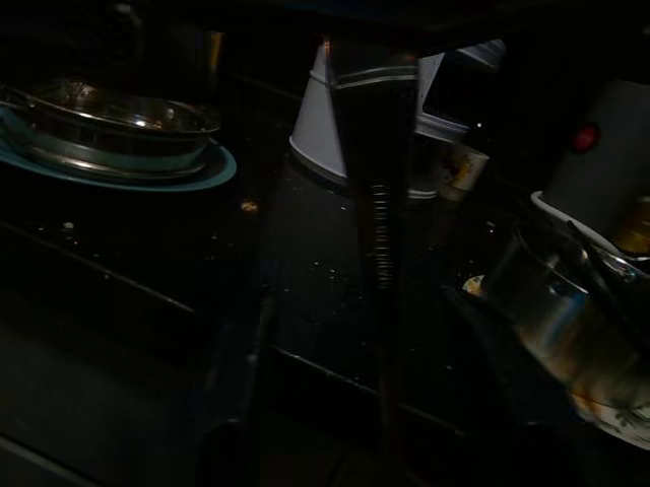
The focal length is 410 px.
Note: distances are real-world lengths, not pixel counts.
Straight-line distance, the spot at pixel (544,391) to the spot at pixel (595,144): 63.1cm.
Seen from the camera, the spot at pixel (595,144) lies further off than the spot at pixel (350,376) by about 35.7cm.
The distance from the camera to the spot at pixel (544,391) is 7.2cm.
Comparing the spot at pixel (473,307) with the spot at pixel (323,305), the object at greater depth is the spot at pixel (323,305).
